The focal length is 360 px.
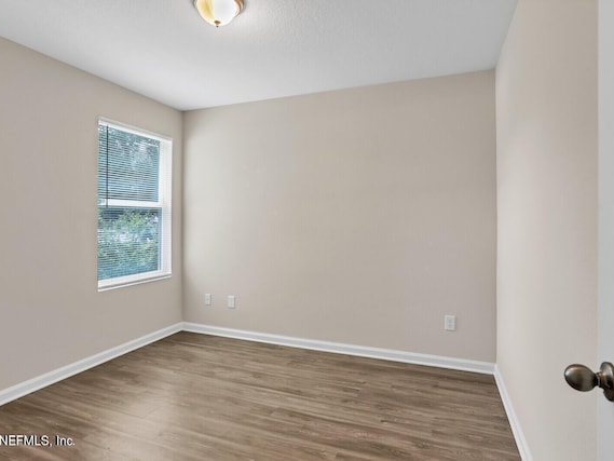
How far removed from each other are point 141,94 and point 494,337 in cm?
393

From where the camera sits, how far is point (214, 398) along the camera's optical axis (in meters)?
2.56

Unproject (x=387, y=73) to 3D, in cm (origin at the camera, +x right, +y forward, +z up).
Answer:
(69, 309, 133)

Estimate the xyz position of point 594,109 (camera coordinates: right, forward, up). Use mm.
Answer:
(802, 1026, 338)

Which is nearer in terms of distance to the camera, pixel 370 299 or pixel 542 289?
pixel 542 289

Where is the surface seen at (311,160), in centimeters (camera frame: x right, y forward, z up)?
(4, 357, 69)

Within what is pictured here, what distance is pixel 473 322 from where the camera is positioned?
3.07 m

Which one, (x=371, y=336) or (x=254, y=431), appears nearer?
(x=254, y=431)

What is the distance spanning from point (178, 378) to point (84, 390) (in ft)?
2.16

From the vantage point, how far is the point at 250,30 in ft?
7.84

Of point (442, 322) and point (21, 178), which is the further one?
point (442, 322)

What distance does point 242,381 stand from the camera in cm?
284

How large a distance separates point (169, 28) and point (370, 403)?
2848 mm

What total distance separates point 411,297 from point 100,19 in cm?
310

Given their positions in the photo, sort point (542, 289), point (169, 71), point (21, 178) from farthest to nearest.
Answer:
point (169, 71)
point (21, 178)
point (542, 289)

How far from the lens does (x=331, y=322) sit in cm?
351

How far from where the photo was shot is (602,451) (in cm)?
72

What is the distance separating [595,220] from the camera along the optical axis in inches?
41.1

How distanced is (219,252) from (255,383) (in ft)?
5.32

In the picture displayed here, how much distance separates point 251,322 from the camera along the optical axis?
385 cm

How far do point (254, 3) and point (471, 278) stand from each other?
2.59 metres

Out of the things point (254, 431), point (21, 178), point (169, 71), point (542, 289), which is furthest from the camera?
point (169, 71)

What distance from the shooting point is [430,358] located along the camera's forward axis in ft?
10.5
